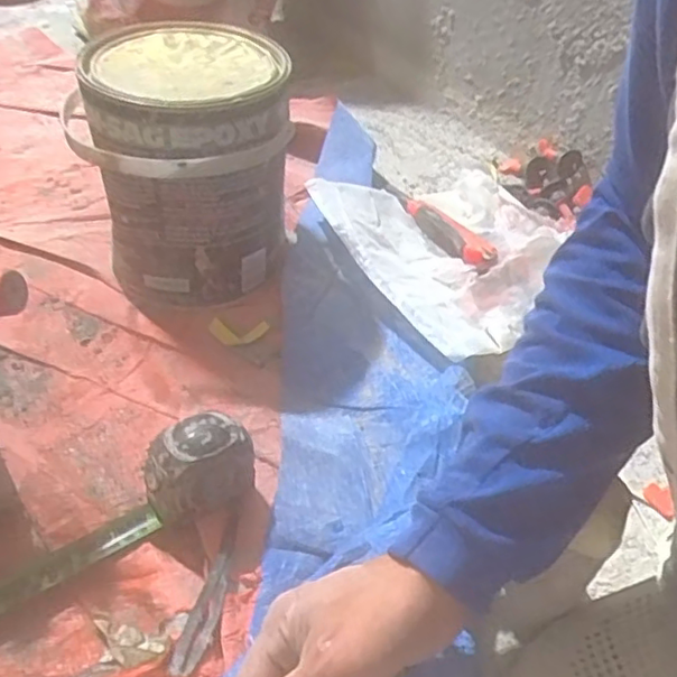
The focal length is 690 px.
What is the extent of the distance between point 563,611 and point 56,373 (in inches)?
15.93

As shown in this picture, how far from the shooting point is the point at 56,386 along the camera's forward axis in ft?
1.756

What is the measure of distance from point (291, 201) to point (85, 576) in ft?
1.481

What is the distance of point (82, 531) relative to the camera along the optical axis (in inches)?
17.23

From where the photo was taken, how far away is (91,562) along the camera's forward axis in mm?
422

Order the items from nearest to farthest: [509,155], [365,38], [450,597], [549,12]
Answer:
1. [450,597]
2. [549,12]
3. [509,155]
4. [365,38]

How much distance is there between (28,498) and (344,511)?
20.7cm

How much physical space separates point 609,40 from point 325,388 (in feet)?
1.474

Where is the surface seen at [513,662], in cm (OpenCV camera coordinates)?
(10.2, 18.9, 40.2)

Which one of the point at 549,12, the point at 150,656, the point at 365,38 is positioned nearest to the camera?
the point at 150,656

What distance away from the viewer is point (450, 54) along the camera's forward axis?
85.0cm

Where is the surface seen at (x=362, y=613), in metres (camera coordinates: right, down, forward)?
(0.011, 0.128, 0.322)

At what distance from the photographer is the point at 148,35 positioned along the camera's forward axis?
0.574m

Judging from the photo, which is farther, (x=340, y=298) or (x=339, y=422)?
(x=340, y=298)

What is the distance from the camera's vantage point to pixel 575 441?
1.106 feet

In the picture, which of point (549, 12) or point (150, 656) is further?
point (549, 12)

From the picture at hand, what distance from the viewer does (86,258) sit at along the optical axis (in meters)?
0.642

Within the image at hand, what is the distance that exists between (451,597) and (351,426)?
21.3cm

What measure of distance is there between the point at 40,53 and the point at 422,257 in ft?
2.045

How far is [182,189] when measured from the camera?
20.80 inches

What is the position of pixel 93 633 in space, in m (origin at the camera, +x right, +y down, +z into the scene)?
(-0.142, 0.171, 0.401)

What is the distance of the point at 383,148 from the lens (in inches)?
33.31
